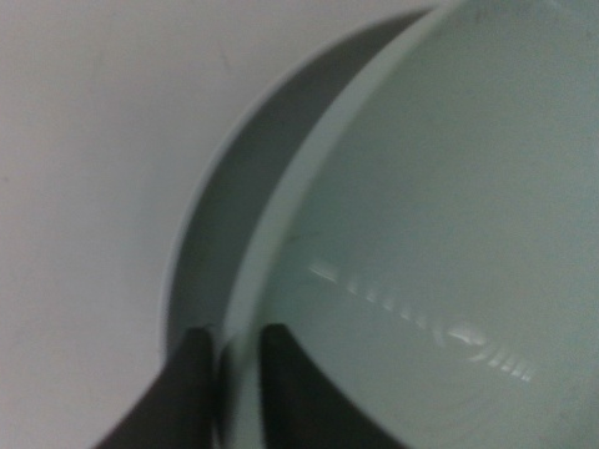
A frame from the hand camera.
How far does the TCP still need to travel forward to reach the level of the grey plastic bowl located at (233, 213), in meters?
Measured along the approach axis, the fingertips are short of the grey plastic bowl located at (233, 213) by 0.063 meters.
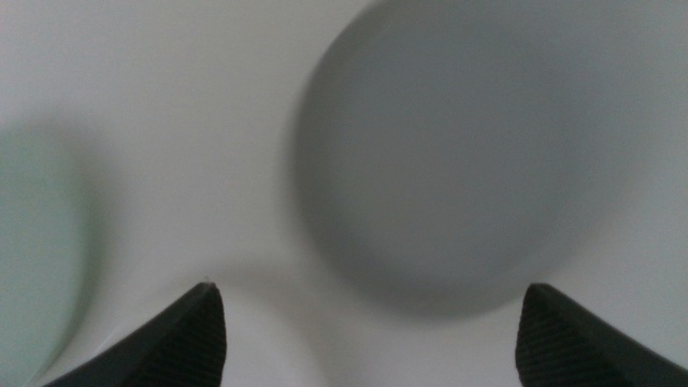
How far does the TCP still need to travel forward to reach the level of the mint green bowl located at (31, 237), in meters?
Measured along the approach axis, the fingertips are short of the mint green bowl located at (31, 237) by 0.216 meters.
